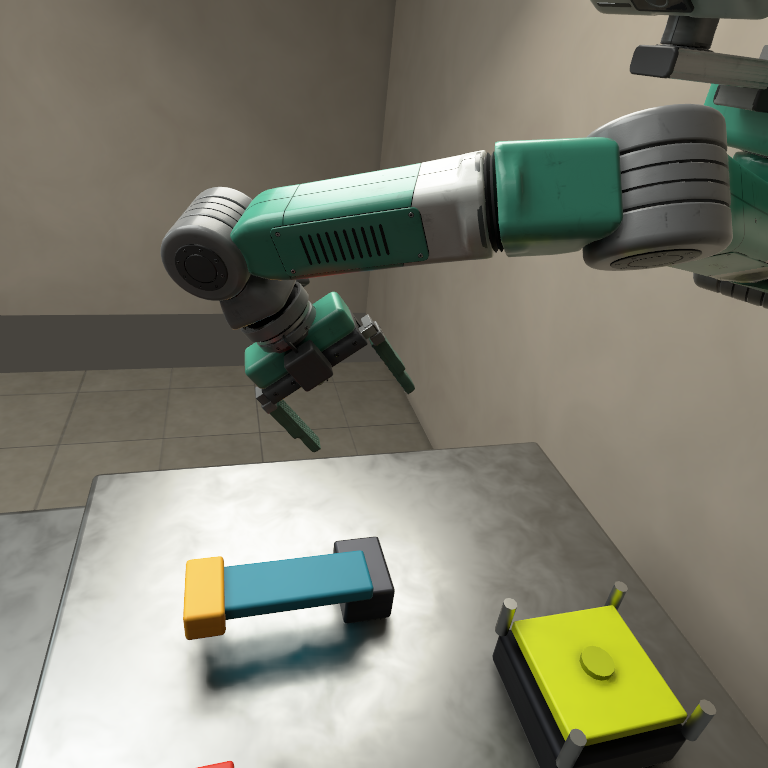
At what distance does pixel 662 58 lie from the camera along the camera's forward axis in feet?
1.670

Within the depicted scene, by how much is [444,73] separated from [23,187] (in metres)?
2.180

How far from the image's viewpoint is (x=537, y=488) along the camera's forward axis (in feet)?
3.287

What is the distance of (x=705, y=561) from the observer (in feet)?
3.578

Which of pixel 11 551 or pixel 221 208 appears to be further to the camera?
pixel 11 551

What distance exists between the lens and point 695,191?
372mm

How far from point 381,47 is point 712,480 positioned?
2765mm

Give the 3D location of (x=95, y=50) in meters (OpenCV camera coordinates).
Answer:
(-1.354, -1.566, 2.662)

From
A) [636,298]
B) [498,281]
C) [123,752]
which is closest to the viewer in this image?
[123,752]

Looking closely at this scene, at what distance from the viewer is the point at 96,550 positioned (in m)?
0.788

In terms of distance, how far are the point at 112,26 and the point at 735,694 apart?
333.4 centimetres

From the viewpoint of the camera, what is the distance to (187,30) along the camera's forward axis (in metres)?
2.707

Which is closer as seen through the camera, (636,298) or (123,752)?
(123,752)

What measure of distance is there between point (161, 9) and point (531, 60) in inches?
77.14

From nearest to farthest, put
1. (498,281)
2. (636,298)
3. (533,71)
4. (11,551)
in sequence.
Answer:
1. (11,551)
2. (636,298)
3. (533,71)
4. (498,281)

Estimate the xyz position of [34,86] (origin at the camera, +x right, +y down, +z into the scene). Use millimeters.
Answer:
(-1650, -1405, 2677)

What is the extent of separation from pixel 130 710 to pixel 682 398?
106.2cm

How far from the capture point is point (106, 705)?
61.5cm

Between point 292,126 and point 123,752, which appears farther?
point 292,126

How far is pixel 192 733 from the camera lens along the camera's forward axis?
1.968ft

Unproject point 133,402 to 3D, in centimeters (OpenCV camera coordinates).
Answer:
(-115.2, 8.5, 260.7)

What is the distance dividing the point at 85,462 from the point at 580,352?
6.206 ft

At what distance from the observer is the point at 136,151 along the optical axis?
2921mm
